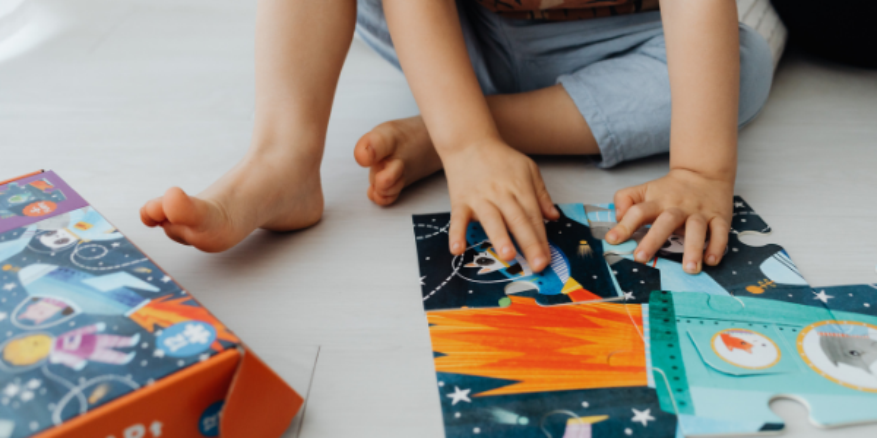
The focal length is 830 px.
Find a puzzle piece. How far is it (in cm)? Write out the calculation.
Position in the image: (714, 278)
Edges: (611, 266), (792, 263)
Span in pixels = √((792 - 611)² + (266 - 263)²) = 181 px
True span ≈ 14.0 cm
Distance from the camera = focal length · true span / span in pixels = 830 · 14.0 / 181 = 64.2 cm
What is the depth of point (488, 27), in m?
0.885
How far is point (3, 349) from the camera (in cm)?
46.1
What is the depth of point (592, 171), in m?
0.805
